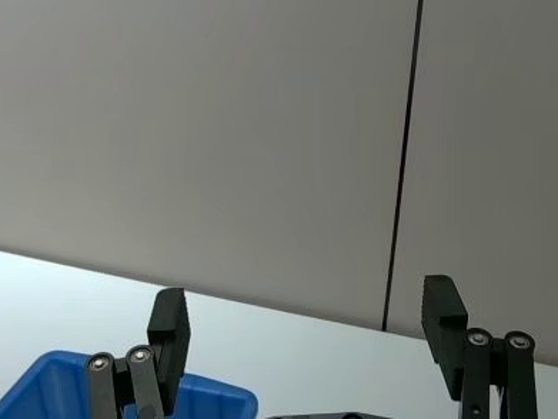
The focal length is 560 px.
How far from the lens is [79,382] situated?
1.500 feet

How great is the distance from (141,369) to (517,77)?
406mm

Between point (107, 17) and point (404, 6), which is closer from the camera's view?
point (404, 6)

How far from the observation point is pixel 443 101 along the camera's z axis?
0.472 metres

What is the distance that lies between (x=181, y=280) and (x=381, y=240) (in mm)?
239

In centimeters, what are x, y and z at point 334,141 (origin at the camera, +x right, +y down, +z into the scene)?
(5.2, -6.4, 52.0)

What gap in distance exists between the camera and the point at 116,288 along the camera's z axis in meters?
0.647

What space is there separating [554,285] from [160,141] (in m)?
0.405

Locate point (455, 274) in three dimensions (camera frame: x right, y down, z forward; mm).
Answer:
(170, 62, 545)

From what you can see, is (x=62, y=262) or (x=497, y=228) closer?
(x=497, y=228)

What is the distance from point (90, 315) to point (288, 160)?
268 mm

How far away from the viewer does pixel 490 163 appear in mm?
484

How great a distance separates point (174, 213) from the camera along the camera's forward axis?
613mm

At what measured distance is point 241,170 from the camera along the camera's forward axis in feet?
1.851

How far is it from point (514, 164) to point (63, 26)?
44.8cm

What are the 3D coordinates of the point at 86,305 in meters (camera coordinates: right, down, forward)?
(-0.207, 0.103, 0.618)

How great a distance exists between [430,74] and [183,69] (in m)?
0.231

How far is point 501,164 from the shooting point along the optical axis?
482mm

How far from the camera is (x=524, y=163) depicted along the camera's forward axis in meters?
0.475

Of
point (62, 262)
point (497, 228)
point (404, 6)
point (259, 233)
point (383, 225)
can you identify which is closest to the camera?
point (404, 6)

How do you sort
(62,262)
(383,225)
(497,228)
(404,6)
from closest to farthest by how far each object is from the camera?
(404,6) < (497,228) < (383,225) < (62,262)

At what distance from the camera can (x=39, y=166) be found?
0.640m
